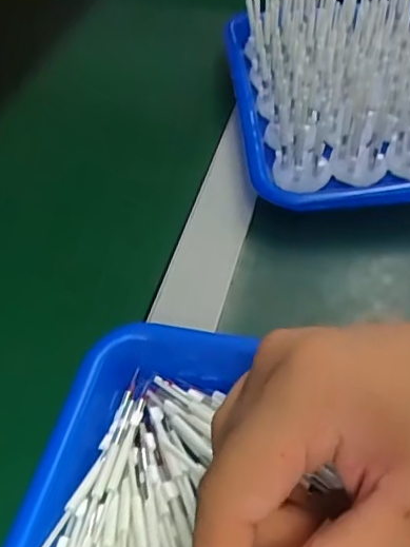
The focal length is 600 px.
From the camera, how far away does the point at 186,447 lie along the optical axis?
0.282m

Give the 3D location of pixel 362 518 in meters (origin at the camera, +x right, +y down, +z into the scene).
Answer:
(0.047, 0.073, 0.181)

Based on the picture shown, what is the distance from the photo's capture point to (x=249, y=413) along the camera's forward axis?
0.186 meters

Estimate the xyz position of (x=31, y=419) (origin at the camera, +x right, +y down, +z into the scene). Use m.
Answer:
(-0.225, 0.190, 0.800)

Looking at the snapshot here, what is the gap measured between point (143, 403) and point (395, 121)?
26.5 centimetres

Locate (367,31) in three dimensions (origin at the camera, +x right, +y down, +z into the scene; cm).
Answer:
(13.1, -19.5, 46.6)

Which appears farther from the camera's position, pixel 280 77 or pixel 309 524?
pixel 280 77

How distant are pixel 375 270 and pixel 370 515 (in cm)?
19.9

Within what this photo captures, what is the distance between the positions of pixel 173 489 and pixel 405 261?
19.7 centimetres

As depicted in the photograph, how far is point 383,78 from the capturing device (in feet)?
1.527

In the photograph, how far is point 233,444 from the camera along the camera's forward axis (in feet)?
0.599

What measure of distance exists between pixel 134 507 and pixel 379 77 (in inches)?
14.57

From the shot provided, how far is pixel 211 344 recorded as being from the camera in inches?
11.76

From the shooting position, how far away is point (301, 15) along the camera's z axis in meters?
0.489

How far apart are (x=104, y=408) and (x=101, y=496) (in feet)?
0.148

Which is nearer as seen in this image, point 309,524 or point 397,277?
point 309,524

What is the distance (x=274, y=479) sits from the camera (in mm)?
174

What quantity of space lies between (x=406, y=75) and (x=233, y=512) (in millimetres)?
404

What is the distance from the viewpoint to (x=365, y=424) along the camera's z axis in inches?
7.00

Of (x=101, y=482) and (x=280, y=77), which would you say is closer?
(x=101, y=482)

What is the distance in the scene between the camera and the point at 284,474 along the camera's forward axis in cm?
17.4

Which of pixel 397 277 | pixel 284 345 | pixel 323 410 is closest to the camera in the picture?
pixel 323 410

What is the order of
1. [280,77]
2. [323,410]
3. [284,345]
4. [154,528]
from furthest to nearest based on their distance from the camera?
[280,77], [154,528], [284,345], [323,410]
